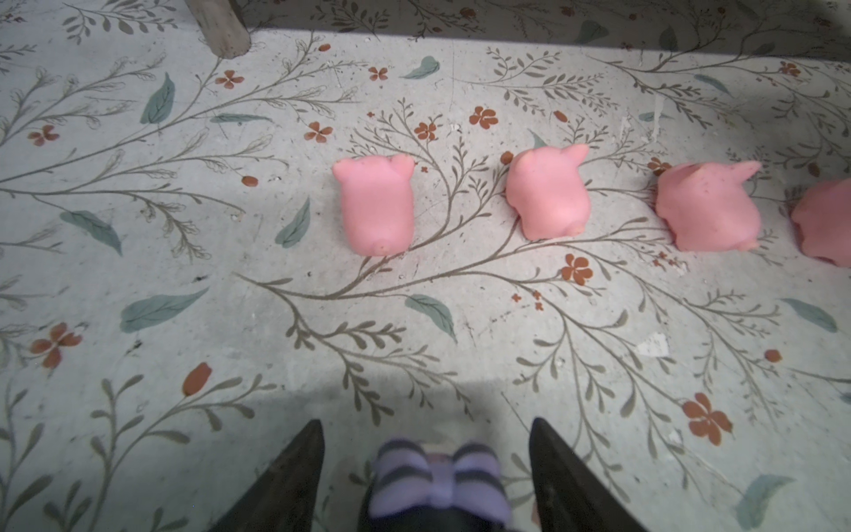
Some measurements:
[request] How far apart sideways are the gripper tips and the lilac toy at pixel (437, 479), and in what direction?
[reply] Something like 0.003 meters to the right.
